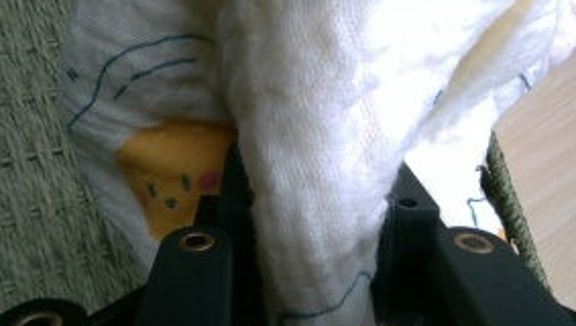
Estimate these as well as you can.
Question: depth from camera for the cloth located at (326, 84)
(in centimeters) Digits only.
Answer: 6.9

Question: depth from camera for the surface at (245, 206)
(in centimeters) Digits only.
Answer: 7.7

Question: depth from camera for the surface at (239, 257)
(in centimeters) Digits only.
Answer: 7.9

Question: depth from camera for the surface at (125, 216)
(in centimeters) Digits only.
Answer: 10.6

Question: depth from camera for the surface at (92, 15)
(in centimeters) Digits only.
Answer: 8.3

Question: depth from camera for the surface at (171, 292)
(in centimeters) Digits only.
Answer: 6.0

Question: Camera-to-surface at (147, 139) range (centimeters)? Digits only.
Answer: 9.4

